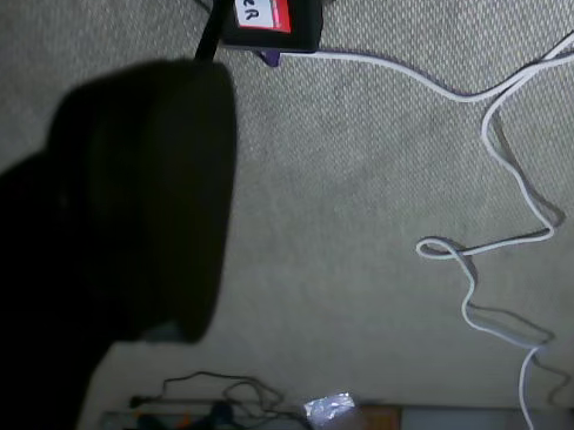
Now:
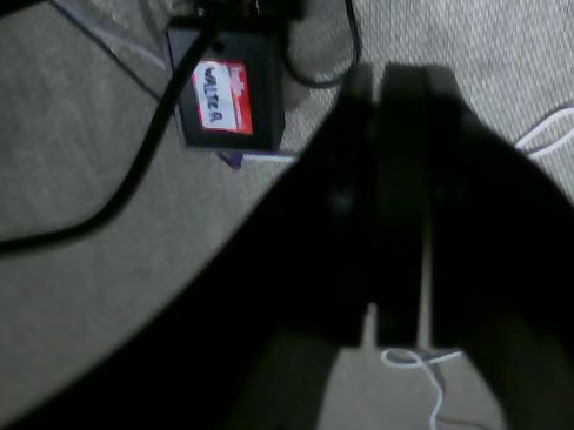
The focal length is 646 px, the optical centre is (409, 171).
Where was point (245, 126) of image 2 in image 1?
[282, 24]
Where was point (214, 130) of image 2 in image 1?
[250, 28]
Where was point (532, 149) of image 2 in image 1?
out of view
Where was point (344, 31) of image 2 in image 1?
out of view
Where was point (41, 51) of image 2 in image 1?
out of view
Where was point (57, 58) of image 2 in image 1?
out of view
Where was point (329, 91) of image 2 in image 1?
out of view
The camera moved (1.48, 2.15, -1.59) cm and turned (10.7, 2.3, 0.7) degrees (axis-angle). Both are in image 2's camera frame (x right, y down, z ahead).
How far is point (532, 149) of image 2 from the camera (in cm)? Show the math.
In image 1: out of view, so can't triangulate
Estimated depth ≈ 74.4 cm
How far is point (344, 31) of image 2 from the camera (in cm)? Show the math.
In image 1: out of view, so can't triangulate
Estimated depth ≈ 64.6 cm
